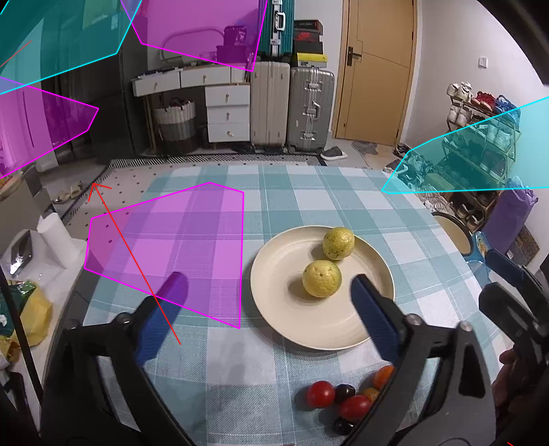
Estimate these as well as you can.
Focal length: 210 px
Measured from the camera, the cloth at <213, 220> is seventeen inches away.
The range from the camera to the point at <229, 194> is twenty inches.
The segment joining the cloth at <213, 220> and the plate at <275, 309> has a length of nine inches.
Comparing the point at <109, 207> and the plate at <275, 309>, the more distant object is the point at <109, 207>.
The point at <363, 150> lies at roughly eighty-six inches from the camera.
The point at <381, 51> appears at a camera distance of sixty-five inches.
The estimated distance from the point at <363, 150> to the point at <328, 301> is ninety-one inches.
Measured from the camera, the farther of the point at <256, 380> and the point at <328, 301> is the point at <328, 301>.
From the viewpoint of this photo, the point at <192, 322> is ten inches away.
